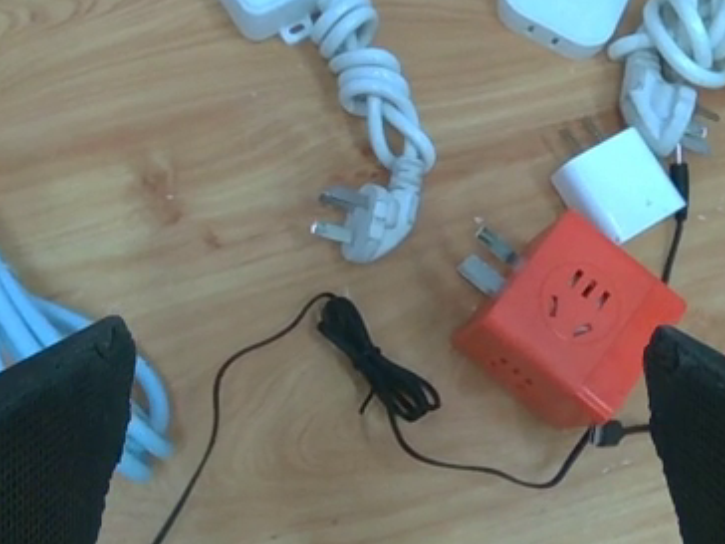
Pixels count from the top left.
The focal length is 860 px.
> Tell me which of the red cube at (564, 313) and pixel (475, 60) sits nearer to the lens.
The red cube at (564, 313) sits closer.
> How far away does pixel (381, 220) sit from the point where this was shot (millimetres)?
Approximately 349 millimeters.
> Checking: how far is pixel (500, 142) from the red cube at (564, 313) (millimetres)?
About 107 millimeters, straight-line.
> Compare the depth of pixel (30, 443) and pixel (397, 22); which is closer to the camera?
Pixel (30, 443) sits closer.
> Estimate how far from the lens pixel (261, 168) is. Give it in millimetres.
Maybe 377 millimeters.
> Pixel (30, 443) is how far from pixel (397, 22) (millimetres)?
Roughly 326 millimeters in a straight line.
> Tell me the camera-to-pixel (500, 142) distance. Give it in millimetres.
392 millimeters.
